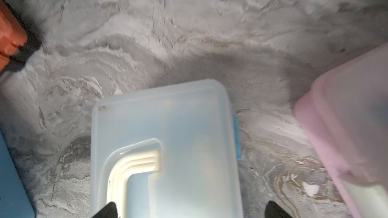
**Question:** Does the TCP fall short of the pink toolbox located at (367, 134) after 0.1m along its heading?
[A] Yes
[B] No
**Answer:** B

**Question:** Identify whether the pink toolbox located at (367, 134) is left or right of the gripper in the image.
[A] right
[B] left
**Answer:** A

